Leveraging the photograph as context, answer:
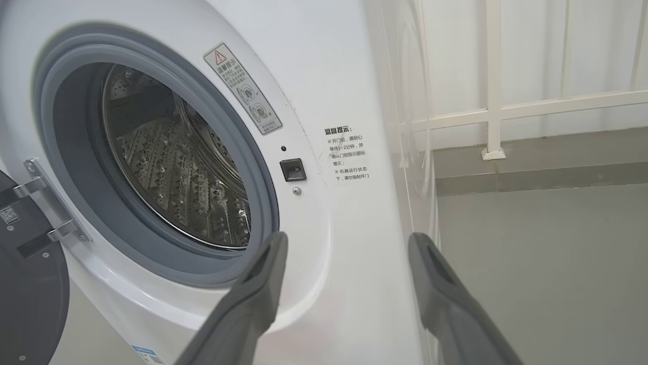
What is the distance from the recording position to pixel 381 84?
210 millimetres

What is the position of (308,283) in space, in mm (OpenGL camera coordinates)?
(-16, -113, -335)

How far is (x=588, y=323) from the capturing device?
48.9 centimetres

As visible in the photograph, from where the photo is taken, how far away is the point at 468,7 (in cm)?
80.0

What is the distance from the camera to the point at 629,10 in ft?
2.299

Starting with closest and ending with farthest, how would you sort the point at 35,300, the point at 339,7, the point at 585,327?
1. the point at 339,7
2. the point at 35,300
3. the point at 585,327

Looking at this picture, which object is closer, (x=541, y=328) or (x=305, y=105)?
(x=305, y=105)

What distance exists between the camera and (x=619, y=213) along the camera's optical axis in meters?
0.713

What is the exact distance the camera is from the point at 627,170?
776 mm

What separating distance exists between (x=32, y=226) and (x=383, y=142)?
47.3 centimetres

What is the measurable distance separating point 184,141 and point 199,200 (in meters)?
0.128

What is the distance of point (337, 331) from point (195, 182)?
465mm

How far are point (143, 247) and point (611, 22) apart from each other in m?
1.161

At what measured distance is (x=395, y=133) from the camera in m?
0.231

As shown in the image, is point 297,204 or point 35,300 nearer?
point 297,204

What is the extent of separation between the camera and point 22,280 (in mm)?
391

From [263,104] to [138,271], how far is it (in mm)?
358

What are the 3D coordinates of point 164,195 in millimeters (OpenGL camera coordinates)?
(-306, -27, -594)

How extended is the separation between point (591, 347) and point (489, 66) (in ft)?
2.238

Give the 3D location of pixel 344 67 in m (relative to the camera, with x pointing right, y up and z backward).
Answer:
(0.015, 0.077, -0.205)

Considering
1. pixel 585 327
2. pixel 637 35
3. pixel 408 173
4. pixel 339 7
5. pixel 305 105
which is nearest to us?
pixel 339 7

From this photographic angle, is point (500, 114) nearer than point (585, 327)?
No

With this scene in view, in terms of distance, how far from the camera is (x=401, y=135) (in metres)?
0.241
